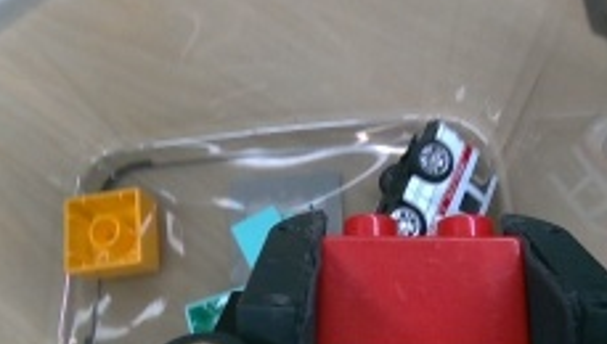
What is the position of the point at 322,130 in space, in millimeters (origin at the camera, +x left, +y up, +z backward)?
(-9, 19, -275)

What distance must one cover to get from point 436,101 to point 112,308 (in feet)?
0.569

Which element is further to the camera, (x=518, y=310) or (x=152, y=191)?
(x=152, y=191)

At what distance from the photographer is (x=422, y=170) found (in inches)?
8.27

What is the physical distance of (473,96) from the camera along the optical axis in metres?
0.272

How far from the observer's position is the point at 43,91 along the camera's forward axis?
1.017ft

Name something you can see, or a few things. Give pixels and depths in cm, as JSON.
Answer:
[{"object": "small white toy car", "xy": [441, 178], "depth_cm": 21.1}, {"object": "yellow brick", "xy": [115, 228], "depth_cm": 24.7}, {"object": "red brick", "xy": [420, 300], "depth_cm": 8.5}]

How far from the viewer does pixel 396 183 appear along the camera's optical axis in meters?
0.220

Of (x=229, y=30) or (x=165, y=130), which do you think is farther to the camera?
(x=229, y=30)

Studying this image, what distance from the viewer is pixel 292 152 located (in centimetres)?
27.2

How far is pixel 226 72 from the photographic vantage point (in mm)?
298

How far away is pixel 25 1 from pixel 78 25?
0.032 m

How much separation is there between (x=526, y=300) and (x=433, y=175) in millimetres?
128

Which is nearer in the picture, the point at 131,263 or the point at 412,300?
the point at 412,300

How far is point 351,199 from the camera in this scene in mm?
257

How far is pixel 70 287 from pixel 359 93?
0.520ft

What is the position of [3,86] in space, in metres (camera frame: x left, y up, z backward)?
(0.151, 0.043, -0.315)

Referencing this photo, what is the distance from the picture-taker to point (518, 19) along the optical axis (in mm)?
285
